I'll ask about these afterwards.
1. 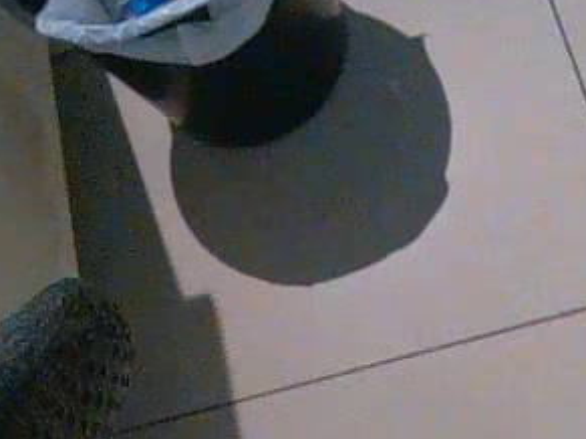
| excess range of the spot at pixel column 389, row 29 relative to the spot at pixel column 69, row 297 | 28.8 inches |
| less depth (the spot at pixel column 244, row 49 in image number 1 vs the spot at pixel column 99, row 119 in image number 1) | The spot at pixel column 244, row 49 in image number 1 |
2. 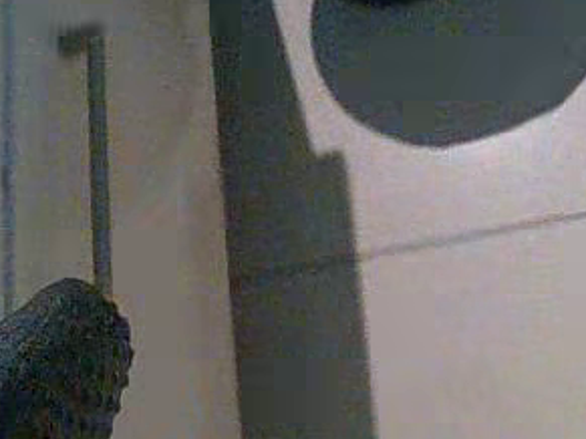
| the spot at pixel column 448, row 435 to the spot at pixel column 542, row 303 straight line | 5.5 inches |
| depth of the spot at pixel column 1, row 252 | 17.1 inches |
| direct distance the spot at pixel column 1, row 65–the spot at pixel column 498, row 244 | 17.4 inches |
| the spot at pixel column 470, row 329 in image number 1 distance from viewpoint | 28.2 inches |
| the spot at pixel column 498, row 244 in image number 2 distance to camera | 28.3 inches |
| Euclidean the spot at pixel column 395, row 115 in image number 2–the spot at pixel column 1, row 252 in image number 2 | 17.5 inches |
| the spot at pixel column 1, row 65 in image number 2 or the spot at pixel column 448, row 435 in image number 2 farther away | The spot at pixel column 448, row 435 in image number 2 |
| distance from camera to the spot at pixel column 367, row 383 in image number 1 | 28.6 inches |
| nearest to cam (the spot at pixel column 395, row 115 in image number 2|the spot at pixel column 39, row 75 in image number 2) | The spot at pixel column 39, row 75 in image number 2 |
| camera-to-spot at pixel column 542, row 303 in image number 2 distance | 27.3 inches |
